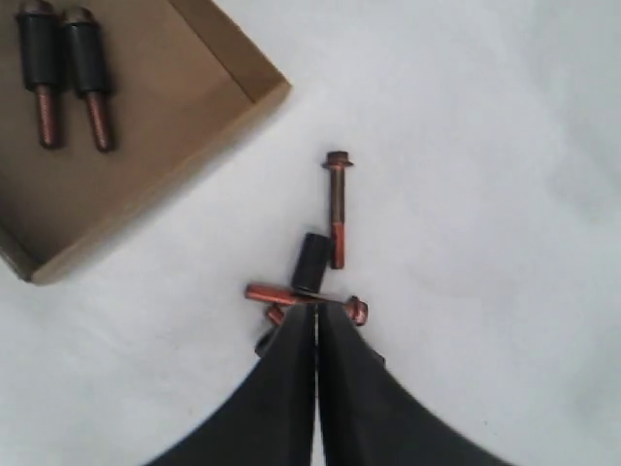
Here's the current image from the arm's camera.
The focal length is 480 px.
<question>Is it more than 40 cm from the camera to the surface at [135, 393]?</question>
<answer>No.</answer>
<question>Distance from camera: which is greater, the surface at [180, 86] or the surface at [447, 206]? Tell me briefly.</question>
<answer>It's the surface at [447, 206].</answer>
<question>Estimate, in the real 3D scene, the distance from the surface at [180, 86] to the surface at [447, 206]. Roughly is fine. Tell me briefly.</question>
<answer>Best guess: 19 cm.</answer>
<question>what depth is the surface at [212, 303] at
Roughly is fine. Tell me briefly.</question>
<answer>About 27 cm.</answer>
<question>Camera distance of the surface at [57, 387]? Roughly is fine. Tell me briefly.</question>
<answer>Roughly 24 cm.</answer>
<question>Give me the depth of the surface at [152, 17]. Roughly is fine. Tell me briefly.</question>
<answer>Its depth is about 27 cm.</answer>
